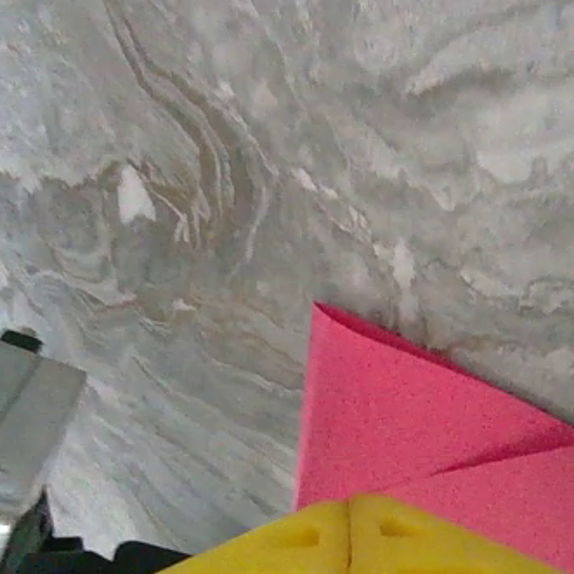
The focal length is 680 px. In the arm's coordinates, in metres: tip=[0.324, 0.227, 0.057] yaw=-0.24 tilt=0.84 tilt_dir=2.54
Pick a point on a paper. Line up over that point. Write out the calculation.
Paper: pixel (399, 423)
Spot straight below the gripper: (511, 444)
Error right in the image ≈ -0.025 m
Error up in the image ≈ -0.003 m
Image right, in the arm's axes = (cos(yaw), sin(yaw)) = (cos(-0.24), sin(-0.24)) = (0.971, -0.238)
Image up, in the arm's axes = (-sin(yaw), cos(yaw)) = (0.238, 0.971)
Move = error right × image right + error up × image up = -0.025 × (0.971, -0.238) + (-0.003) × (0.238, 0.971) = (-0.025, 0.003) m
New position = tip + move = (0.324, 0.227) + (-0.025, 0.003) = (0.299, 0.230) m
Length of the move = √((-0.025)² + 0.003²) = 0.025 m
Lined up before moving (within 0.02 m)? 0.025 ≥ 0.02, so no
